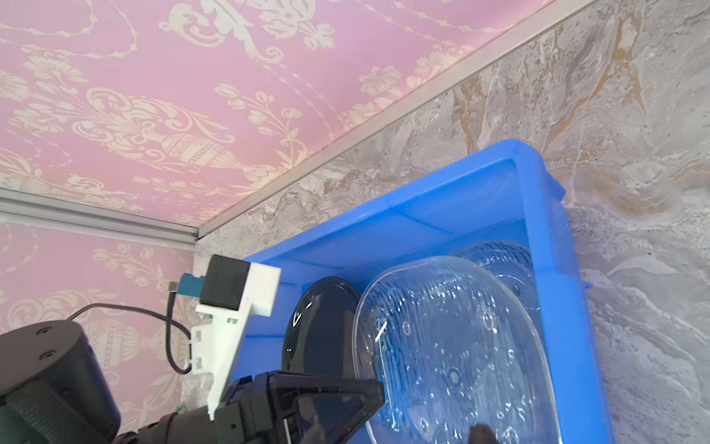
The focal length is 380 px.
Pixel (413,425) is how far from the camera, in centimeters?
About 31.3 centimeters.
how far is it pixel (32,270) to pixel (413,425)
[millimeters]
About 701 millimeters.
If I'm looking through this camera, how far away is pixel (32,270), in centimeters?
About 69.4 centimeters.
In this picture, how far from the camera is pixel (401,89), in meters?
About 0.433 meters.
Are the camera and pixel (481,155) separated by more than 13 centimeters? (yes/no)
Yes.
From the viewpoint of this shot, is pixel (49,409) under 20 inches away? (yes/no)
Yes.
